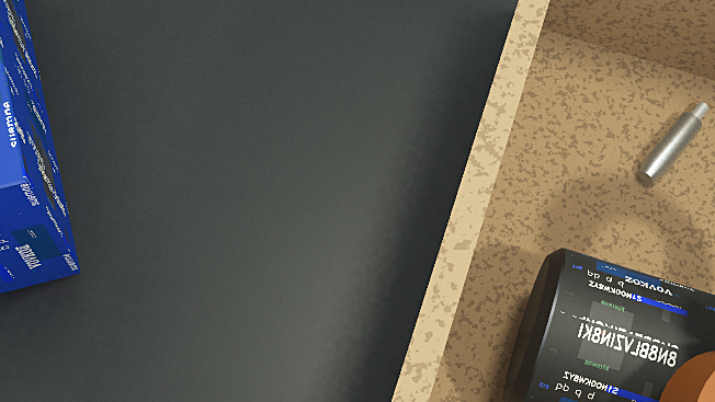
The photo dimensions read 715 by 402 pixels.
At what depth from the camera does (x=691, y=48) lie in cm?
48.0

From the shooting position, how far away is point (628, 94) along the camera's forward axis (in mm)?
491

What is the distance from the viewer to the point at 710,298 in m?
0.394

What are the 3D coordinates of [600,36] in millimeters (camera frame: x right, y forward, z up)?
(111, 494, 75)

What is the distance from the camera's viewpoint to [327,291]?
0.452m

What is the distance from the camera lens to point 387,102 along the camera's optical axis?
48.9 cm

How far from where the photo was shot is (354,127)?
0.483 m

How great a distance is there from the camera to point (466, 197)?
0.285 meters

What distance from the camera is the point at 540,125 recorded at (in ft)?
1.585

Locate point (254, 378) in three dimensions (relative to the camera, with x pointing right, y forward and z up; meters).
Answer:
(-0.041, 0.437, -0.071)

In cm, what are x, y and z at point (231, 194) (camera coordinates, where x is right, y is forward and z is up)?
(-5.4, 46.8, 0.3)

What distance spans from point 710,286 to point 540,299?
0.350 feet

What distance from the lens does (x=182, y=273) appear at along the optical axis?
453 millimetres
